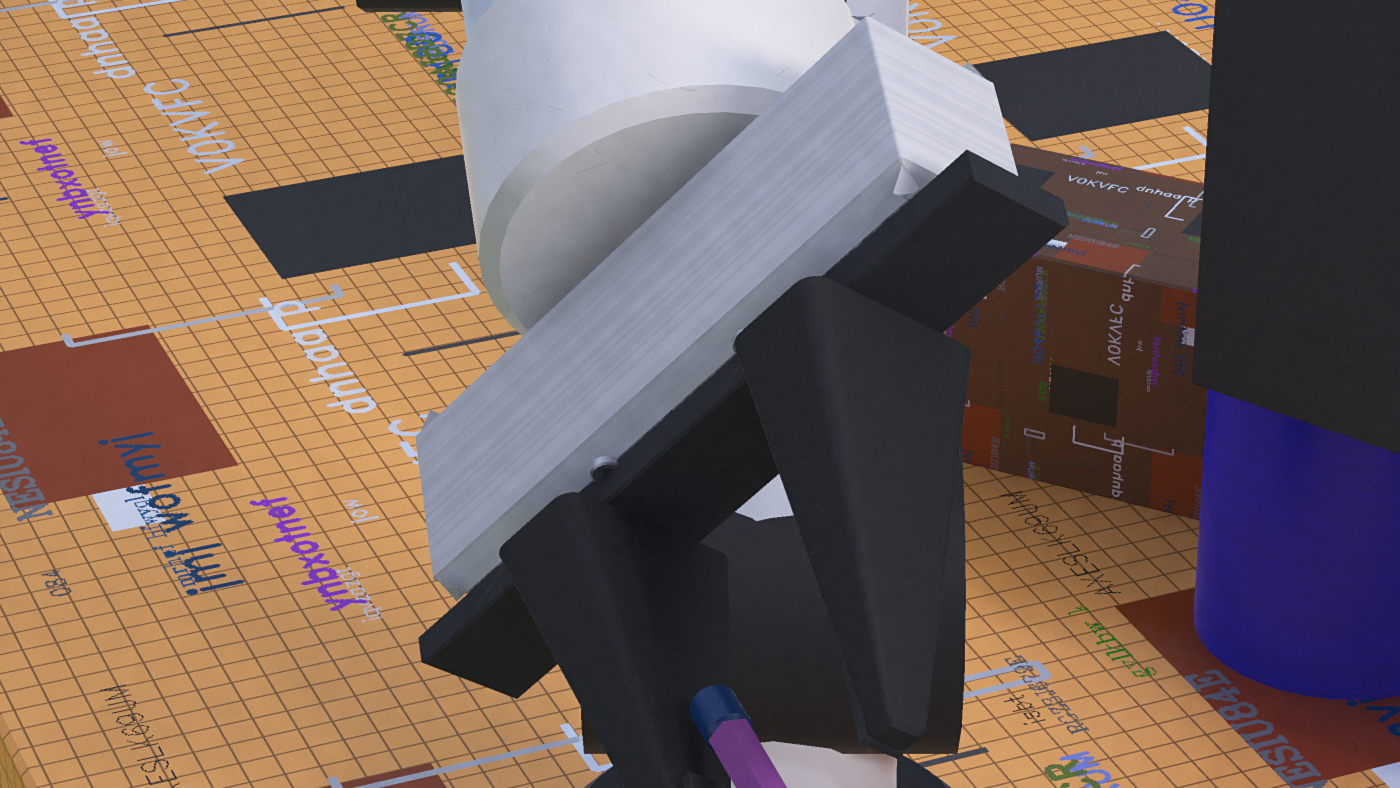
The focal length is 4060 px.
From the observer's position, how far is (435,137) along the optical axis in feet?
4.61

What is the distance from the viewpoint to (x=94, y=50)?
1471 mm

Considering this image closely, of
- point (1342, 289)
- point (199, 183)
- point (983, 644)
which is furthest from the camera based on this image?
point (199, 183)

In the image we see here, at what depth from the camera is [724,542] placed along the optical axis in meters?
0.90

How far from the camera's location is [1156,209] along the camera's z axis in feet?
3.88

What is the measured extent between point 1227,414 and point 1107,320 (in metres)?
0.09

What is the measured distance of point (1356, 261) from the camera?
3.173 feet

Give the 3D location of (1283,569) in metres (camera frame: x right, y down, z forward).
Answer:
(0.155, 0.046, 1.076)

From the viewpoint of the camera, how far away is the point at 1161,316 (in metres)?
1.15

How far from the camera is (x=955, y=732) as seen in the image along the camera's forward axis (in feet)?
3.01

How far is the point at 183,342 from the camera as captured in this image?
127.1 centimetres

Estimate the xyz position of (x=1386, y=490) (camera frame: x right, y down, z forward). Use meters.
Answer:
(0.179, 0.025, 1.058)

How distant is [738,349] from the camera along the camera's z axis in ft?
1.96

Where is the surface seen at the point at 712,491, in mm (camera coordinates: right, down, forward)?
(2, 15, 623)

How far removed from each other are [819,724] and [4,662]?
29.0 centimetres

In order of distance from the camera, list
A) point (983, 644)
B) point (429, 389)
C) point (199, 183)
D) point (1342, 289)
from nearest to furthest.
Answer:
point (1342, 289) < point (983, 644) < point (429, 389) < point (199, 183)

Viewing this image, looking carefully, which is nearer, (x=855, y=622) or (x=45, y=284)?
(x=855, y=622)

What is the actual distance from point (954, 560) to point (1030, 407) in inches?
11.26

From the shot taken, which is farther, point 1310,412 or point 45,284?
point 45,284

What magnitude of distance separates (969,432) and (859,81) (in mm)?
599

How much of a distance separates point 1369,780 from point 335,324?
15.25 inches

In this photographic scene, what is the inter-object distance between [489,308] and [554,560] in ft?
2.22
